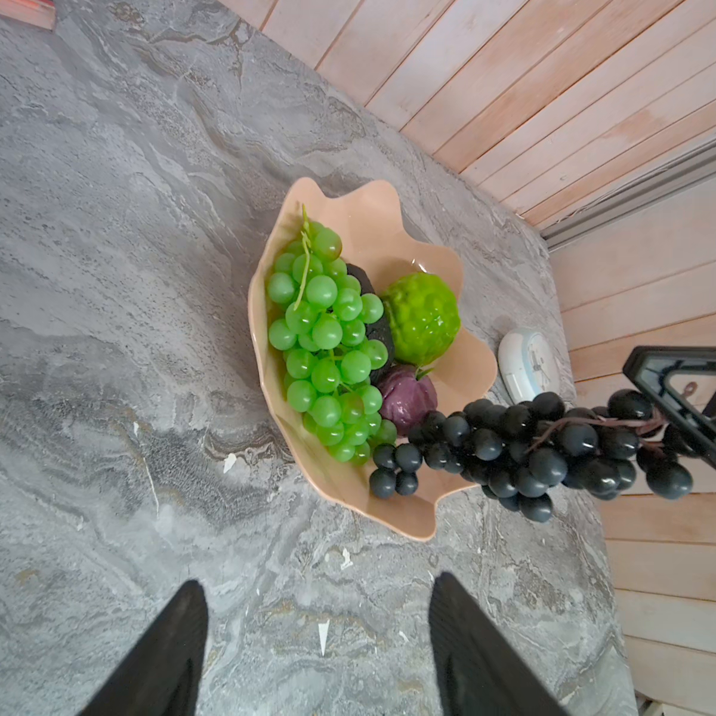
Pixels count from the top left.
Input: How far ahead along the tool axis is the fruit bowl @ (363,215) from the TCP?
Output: 0.266 meters
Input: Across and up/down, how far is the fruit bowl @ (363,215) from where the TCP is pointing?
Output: right: 0.034 meters, then up: 0.045 meters
